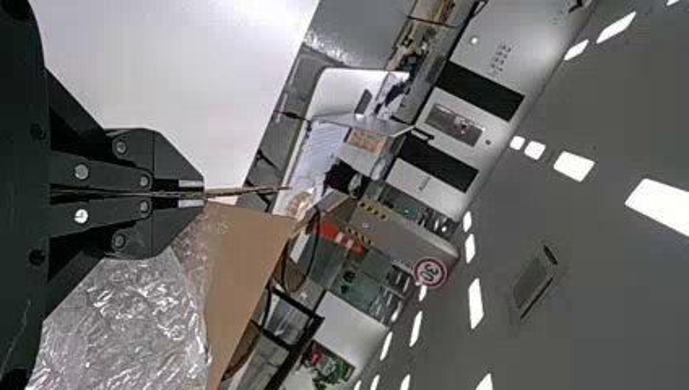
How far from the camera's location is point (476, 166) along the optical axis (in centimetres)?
834.9

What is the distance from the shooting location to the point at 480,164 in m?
8.329
